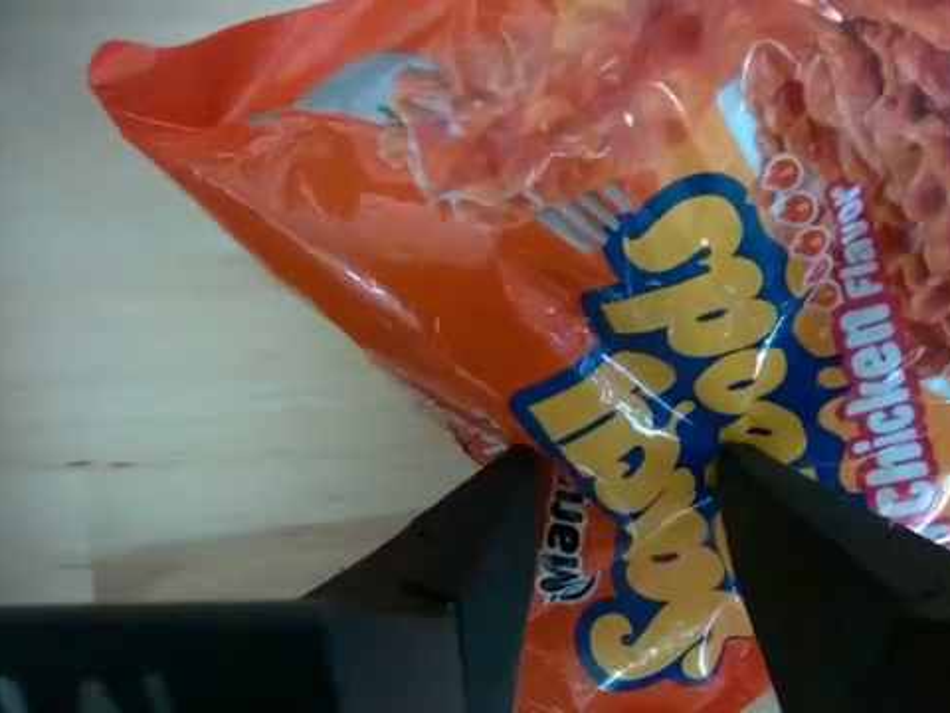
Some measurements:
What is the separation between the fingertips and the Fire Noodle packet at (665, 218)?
roughly 4.5 centimeters

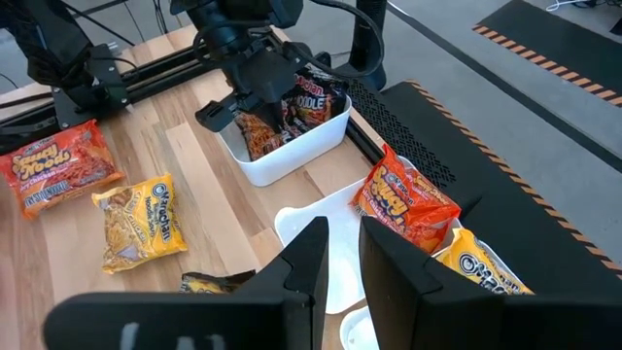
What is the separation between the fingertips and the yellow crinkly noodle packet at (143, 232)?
roughly 41.6 centimeters

